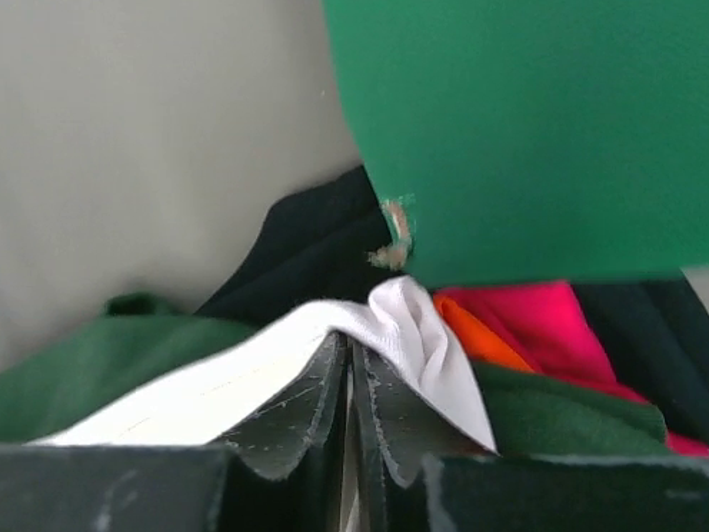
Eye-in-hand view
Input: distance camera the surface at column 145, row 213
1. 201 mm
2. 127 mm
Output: 1.
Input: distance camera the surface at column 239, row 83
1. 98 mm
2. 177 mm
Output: 2.
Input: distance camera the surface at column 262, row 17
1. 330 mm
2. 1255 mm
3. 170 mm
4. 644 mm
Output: 3.
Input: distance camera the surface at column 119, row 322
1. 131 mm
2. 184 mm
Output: 2.
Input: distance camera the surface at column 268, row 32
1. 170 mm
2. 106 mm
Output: 1.
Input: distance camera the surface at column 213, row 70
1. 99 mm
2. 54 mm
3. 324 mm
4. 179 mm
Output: 4.
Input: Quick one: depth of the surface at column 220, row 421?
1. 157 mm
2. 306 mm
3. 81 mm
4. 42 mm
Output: 1.
